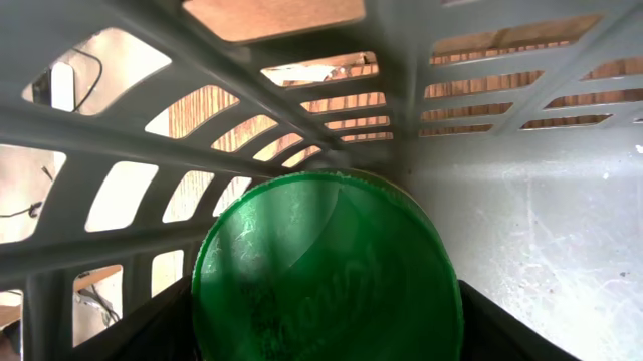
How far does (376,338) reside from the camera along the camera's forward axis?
0.078m

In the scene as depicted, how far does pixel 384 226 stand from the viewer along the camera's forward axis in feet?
0.258

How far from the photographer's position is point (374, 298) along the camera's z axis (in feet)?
0.256

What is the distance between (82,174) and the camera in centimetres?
7.0

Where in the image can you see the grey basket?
[100,130]

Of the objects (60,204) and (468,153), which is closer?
(60,204)

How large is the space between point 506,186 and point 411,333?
0.114 metres

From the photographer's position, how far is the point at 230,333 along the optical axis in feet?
0.267

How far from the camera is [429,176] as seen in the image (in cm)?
16.9

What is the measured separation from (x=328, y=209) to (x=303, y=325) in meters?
0.029

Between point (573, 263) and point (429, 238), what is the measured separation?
120 mm

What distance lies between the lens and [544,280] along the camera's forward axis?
0.154 meters

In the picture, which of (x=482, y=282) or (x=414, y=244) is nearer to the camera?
(x=414, y=244)

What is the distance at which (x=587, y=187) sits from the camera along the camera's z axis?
0.149 metres

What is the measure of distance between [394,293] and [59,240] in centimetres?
7.7

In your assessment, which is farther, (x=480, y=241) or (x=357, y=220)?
(x=480, y=241)

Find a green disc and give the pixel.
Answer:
(327,271)

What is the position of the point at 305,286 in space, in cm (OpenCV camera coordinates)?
(-0.4, 2.6, 8.0)

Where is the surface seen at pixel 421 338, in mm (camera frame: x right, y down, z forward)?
(23, 37, 76)
